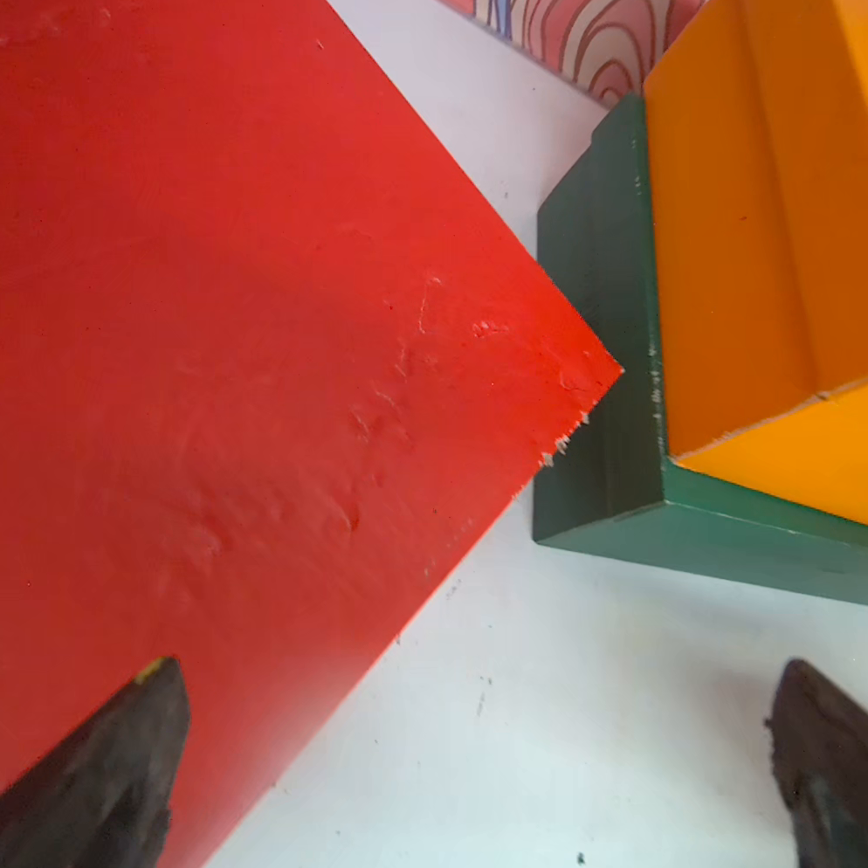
the dark green shoebox left-right offset from the gripper axis (m; count right as positive): 0.073
forward gripper travel left to the dark green shoebox (m): 0.161
